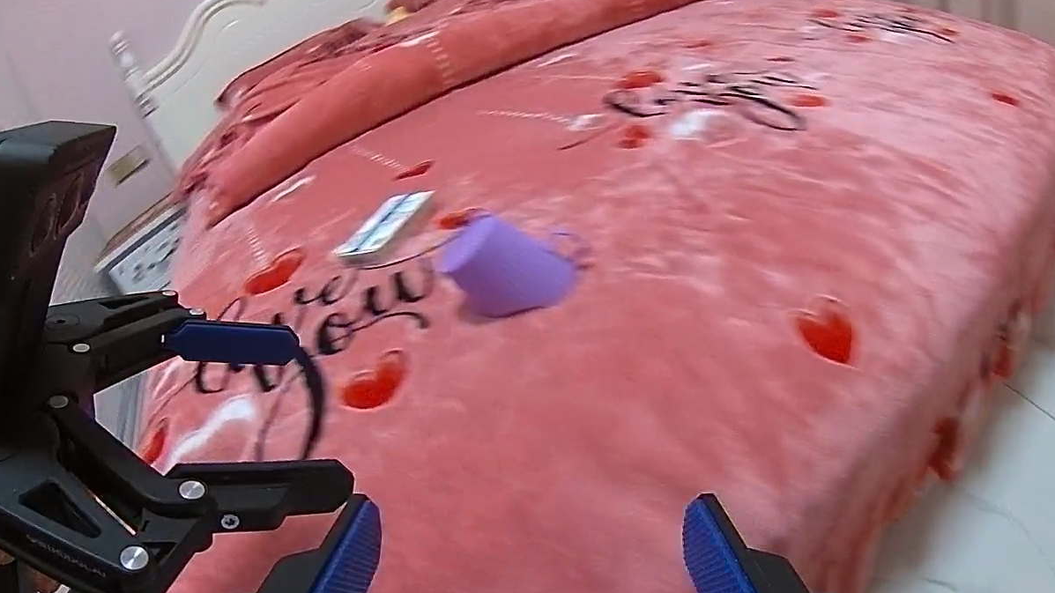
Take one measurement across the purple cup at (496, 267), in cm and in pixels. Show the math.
Real size ~ 9.6 cm
Edge pixels: (439, 254), (573, 286)
Size in the image = sqrt((573 - 439)**2 + (286 - 254)**2) = 138 px
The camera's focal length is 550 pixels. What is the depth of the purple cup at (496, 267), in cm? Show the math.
Distance = focal length * real size / size in the image = 550 * 9.6 / 138 = 38.3 cm
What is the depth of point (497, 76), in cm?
99.6
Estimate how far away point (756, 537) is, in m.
0.26
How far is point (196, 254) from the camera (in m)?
0.79
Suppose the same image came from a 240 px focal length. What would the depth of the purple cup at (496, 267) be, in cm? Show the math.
Distance = focal length * real size / size in the image = 240 * 9.6 / 138 = 16.7 cm
